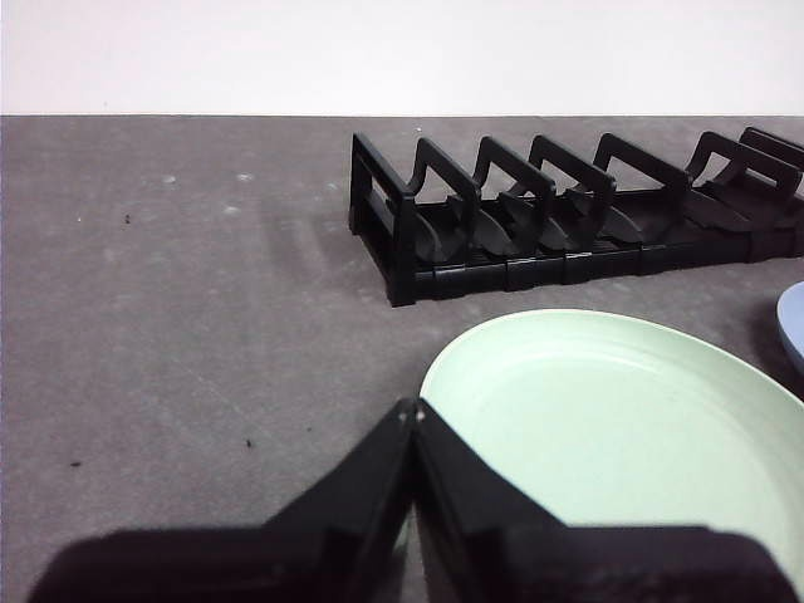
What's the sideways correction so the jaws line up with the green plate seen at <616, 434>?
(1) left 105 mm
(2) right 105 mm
(2) right 105 mm
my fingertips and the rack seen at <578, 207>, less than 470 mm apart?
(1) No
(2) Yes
(2) Yes
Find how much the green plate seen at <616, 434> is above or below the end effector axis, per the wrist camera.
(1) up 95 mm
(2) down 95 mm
(2) down 95 mm
